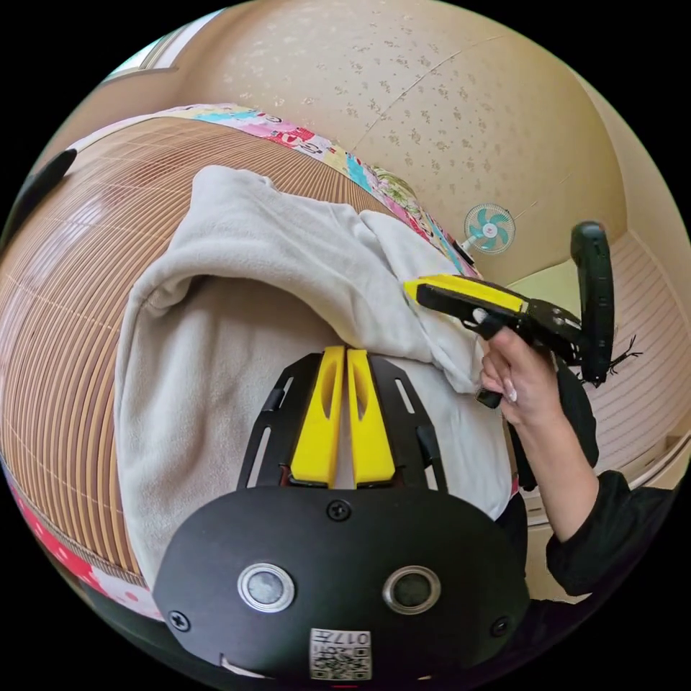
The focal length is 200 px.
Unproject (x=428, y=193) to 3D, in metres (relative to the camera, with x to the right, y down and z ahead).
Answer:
(0.534, -1.075, 1.068)

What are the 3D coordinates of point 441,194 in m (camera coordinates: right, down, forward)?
(0.628, -1.079, 1.055)

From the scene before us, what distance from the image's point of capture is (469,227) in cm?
107.5

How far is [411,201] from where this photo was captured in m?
0.889

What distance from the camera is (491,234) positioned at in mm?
1010

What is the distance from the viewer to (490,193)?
3.143ft

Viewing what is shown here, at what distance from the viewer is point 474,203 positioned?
1053 mm

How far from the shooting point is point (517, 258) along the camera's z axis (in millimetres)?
1328

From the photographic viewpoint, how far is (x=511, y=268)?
4.702ft

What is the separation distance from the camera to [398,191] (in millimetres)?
858

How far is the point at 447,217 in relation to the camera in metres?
1.183
